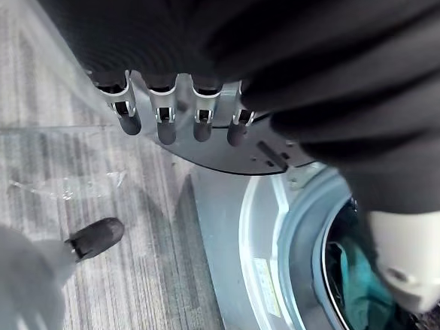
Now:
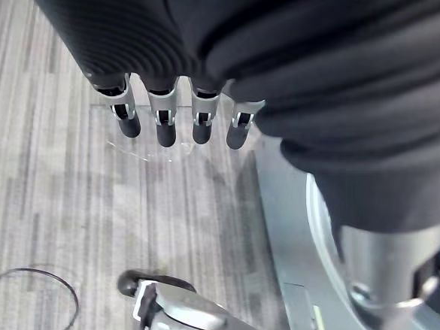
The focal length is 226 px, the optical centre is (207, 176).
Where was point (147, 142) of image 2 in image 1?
[65, 175]
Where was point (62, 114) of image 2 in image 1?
out of view
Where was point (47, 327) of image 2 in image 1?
out of view
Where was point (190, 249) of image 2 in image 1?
[127, 295]
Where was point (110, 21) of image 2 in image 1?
on the gripper
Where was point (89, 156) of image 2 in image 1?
out of view
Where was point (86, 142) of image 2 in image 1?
out of view
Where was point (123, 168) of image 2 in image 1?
[36, 212]
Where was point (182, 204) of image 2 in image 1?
[115, 246]
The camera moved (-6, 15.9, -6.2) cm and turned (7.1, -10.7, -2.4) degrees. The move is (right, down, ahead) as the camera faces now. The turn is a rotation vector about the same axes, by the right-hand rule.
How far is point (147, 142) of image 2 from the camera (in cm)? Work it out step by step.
Match in image 1: (65, 175)
Lens distortion: small
Corrected for the turn = (65, 175) rotated by (-7.1, 10.7, 2.4) degrees = (117, 197)
Shift in y = 197 - 142 = 55 px
Pixels from centre = 197 - 176 = 21 px
Depth = (focal length × move down - pixels from centre × move ahead) / shift = (226 × 15.9 - 21 × (-6.2)) / 55 = (3593.4 - (-130.2)) / 55 = 3723.6 / 55 = 67.7 cm
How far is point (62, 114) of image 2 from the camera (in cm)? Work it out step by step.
Match in image 1: out of view, so can't triangulate
Estimated depth ≈ 65.4 cm
